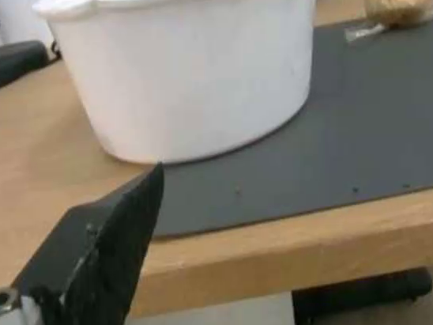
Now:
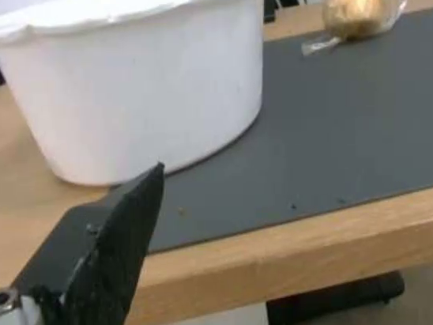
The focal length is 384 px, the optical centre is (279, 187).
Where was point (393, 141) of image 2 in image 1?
out of view
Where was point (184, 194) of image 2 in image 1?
[238, 175]
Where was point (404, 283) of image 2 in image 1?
[432, 281]
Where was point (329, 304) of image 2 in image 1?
[355, 299]
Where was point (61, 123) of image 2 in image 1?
[116, 100]
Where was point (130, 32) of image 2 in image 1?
[191, 8]
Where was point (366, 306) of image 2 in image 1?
[392, 303]
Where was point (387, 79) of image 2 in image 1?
out of view
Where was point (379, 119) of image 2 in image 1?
out of view
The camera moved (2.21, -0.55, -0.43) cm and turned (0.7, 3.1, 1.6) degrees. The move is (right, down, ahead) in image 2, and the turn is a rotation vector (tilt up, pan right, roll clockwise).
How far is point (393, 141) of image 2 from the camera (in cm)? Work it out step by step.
Same point in image 1: out of view, so can't triangulate
Estimated depth ≈ 27.5 cm
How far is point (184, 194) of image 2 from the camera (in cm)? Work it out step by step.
Same point in image 1: (238, 175)
Lens distortion: small
Without the rotation = (238, 175) rotated by (-0.7, -3.1, -1.6) degrees = (217, 181)
Parallax in x = 217 - 184 = 33 px
Pixels from centre = 217 - 279 = -62 px
Depth = (focal length · move right - pixels from centre · move ahead) / parallax = (384 · 2.21 - (-62) · (-0.43)) / 33 = (848.64 - 26.66) / 33 = 821.98 / 33 = 24.9 cm
